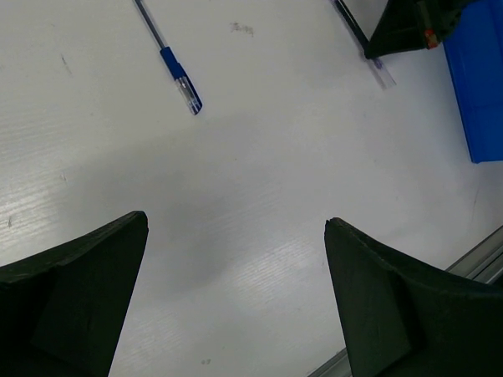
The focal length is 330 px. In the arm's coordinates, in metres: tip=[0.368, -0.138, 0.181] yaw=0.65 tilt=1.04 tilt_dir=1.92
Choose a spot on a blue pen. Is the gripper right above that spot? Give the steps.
Blue pen: at (183, 82)
Going straight down, the gripper lands at: (159, 216)
Error right in the image ≈ 0.016 m
Error up in the image ≈ 0.126 m
Image right, in the arm's axes = (cos(yaw), sin(yaw)) = (cos(0.65), sin(0.65)) = (0.796, 0.605)
Image up, in the arm's axes = (-sin(yaw), cos(yaw)) = (-0.605, 0.796)
Move = error right · image right + error up · image up = 0.016 · (0.796, 0.605) + 0.126 · (-0.605, 0.796) = (-0.063, 0.110) m
Goal = tip + move = (0.368, -0.138) + (-0.063, 0.110) = (0.305, -0.028) m
Distance to move = √((-0.063)² + 0.110²) = 0.127 m
Lined up (within 0.02 m)? 0.127 ≥ 0.02, so no
